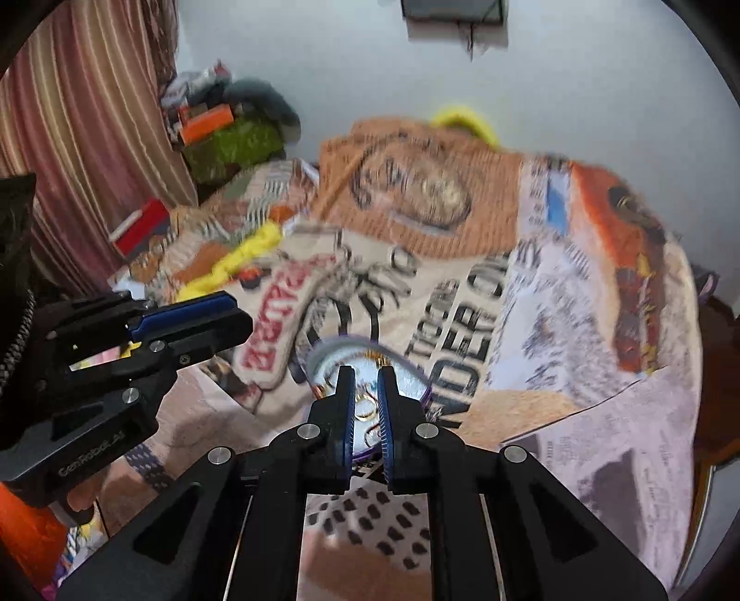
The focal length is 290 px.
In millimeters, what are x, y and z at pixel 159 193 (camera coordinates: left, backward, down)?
(1218, -1315, -679)

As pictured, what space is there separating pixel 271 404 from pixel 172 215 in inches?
36.93

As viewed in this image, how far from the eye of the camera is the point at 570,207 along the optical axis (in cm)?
42.7

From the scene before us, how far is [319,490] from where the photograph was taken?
67 mm

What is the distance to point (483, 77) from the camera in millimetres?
799

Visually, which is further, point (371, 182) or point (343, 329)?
point (371, 182)

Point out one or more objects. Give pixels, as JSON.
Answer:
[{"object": "striped curtain", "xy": [69, 138]}]

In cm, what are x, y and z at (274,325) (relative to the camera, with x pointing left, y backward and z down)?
(8.9, -28.8, 2.0)

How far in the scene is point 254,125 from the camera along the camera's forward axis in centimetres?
125.2

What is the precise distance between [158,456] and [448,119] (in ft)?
4.512

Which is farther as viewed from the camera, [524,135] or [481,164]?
[524,135]

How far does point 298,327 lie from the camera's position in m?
0.283

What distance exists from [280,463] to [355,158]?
49.9 cm

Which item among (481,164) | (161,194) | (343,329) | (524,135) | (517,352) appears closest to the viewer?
(517,352)

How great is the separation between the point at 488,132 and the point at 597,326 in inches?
43.85

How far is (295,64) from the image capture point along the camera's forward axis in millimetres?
1056

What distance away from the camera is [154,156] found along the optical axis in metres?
1.181

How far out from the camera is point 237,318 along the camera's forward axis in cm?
12.5
